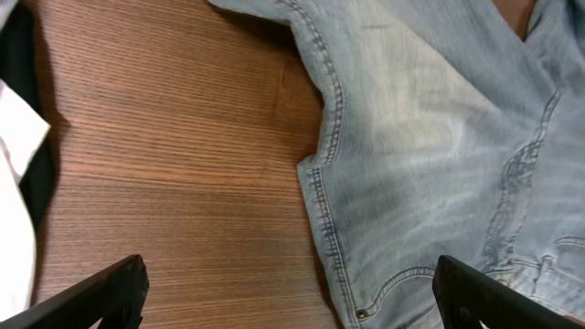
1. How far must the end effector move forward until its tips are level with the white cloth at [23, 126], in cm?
7.3 cm
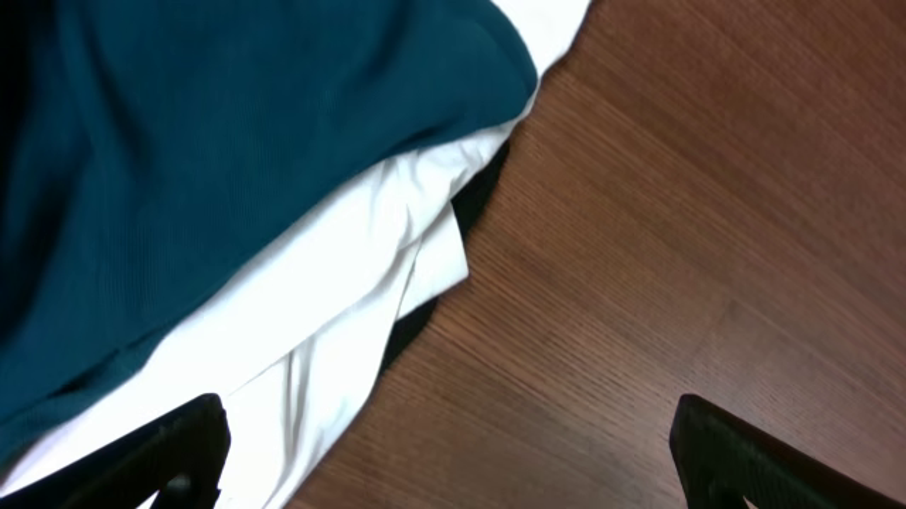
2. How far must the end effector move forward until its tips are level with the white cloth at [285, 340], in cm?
6.6 cm
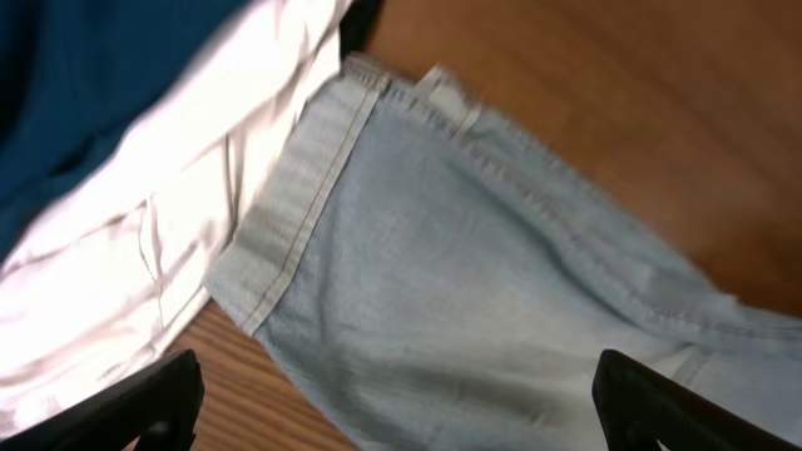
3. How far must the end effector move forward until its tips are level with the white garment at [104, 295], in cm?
8.8 cm
